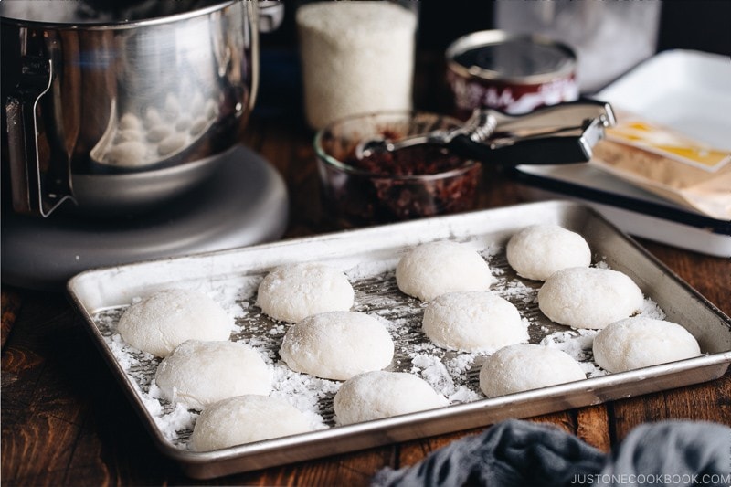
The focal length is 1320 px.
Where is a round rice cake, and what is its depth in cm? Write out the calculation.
Pixel: (246, 422)
Opposite edges: (193, 430), (303, 413)
Size in the image = √((303 - 193)² + (430 - 413)²) = 111 px
True size ≈ 6.3 cm
Depth = focal length × true size / size in the image = 1320 × 6.3 / 111 = 74.9 cm
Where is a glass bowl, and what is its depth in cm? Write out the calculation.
Pixel: (391, 170)
Opposite edges: (318, 164), (479, 179)
Size in the image = √((479 - 318)² + (179 - 164)²) = 162 px
True size ≈ 11.7 cm
Depth = focal length × true size / size in the image = 1320 × 11.7 / 162 = 95.3 cm
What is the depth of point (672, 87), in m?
1.164
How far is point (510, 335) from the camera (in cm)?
82.3
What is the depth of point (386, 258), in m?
0.909
